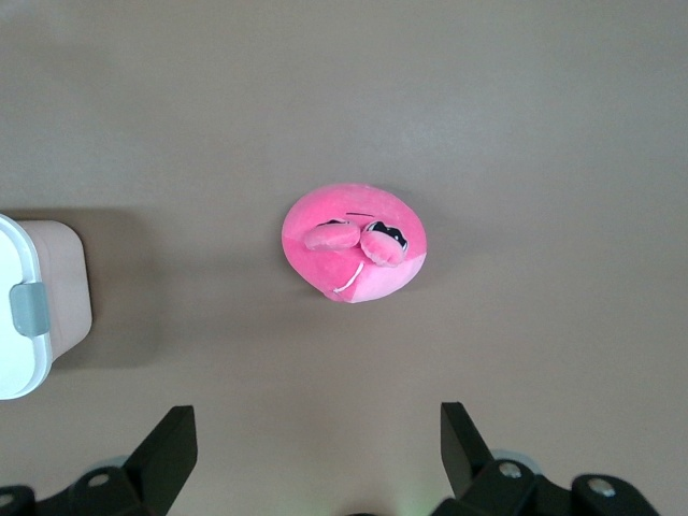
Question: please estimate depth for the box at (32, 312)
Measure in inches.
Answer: 19.7

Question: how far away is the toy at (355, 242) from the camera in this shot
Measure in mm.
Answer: 450

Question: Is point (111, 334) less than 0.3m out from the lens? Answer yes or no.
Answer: no

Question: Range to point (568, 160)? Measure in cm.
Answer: 60.0

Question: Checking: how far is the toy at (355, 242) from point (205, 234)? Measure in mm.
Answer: 291

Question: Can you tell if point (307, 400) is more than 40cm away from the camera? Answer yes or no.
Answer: yes

